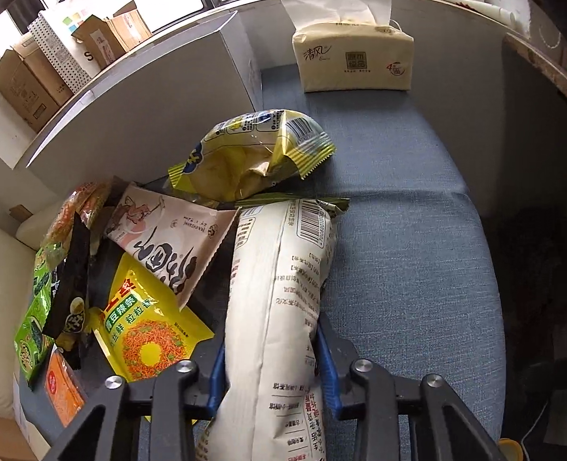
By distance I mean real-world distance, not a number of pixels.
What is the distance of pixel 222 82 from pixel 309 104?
118 millimetres

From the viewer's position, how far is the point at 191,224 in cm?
15.2

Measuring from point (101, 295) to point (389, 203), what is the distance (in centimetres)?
26.1

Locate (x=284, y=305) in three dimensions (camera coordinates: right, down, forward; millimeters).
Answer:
(0, 27, 87)

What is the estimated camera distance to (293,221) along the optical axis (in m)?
0.110

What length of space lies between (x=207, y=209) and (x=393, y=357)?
145mm

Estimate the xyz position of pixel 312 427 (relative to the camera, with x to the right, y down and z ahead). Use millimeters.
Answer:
(12, 72, 68)

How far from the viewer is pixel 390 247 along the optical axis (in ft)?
0.478

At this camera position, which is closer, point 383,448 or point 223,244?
point 383,448

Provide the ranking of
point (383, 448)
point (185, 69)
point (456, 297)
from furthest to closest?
point (185, 69) → point (456, 297) → point (383, 448)

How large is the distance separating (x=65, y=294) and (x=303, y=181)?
19.6cm

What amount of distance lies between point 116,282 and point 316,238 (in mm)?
155

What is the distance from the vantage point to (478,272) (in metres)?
0.122

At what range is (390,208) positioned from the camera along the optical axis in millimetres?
160

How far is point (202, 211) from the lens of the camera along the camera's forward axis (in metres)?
0.153

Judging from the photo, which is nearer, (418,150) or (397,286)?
(397,286)

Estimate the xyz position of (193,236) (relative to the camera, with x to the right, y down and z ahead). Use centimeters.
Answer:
(-5.6, 0.3, 14.5)

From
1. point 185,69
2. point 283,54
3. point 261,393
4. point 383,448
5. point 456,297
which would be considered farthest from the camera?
point 283,54

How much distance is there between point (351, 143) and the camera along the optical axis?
0.202 metres

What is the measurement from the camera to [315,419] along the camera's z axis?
0.071 m

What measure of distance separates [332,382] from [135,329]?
13.5cm

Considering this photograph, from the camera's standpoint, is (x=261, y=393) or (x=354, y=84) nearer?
(x=261, y=393)

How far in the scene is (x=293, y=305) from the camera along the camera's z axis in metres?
0.088
